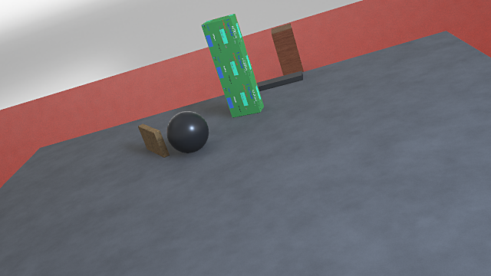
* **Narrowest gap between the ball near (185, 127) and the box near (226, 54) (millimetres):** 97
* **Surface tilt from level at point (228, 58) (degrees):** 90
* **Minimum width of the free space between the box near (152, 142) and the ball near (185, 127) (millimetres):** 14
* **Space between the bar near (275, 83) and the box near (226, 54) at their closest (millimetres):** 100
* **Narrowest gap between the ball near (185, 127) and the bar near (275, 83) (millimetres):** 225
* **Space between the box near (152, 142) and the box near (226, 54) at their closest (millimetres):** 150
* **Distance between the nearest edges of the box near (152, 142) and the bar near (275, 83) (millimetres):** 250
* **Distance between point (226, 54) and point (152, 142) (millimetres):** 208
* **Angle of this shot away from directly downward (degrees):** 70
